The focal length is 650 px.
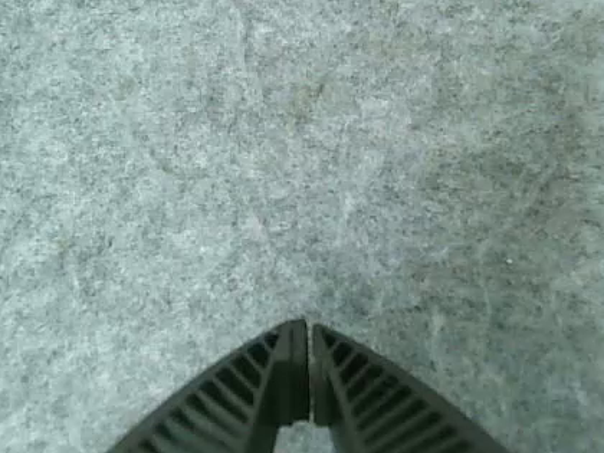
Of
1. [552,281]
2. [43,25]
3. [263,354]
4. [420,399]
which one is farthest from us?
[43,25]

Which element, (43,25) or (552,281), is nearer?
(552,281)

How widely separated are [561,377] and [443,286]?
34mm

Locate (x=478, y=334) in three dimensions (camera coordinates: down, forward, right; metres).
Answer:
(0.026, 0.152, 0.042)

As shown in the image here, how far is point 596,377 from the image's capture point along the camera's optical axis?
146 millimetres

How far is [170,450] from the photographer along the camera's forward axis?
0.090m

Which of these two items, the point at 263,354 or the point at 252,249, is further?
the point at 252,249

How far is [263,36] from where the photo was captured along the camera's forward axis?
0.185m

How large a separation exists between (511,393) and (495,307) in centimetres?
2.0

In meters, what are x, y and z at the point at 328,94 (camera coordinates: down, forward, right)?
(-0.036, 0.177, 0.007)

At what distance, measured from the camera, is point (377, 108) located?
0.570 ft

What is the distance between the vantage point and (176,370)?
0.160 m

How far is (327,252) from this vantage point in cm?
16.4

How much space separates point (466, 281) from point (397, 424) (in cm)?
6.7

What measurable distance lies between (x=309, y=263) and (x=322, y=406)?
0.174 feet

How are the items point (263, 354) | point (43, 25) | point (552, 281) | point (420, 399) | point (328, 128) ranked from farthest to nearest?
point (43, 25) → point (328, 128) → point (552, 281) → point (263, 354) → point (420, 399)

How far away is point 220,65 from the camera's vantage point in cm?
18.4

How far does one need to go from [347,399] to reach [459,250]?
0.067 m

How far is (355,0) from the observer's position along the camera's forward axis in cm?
18.4

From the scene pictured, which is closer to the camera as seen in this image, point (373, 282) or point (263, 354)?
point (263, 354)

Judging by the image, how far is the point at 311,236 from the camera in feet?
0.544

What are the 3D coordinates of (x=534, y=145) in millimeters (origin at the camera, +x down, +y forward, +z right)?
(-21, 164, 60)
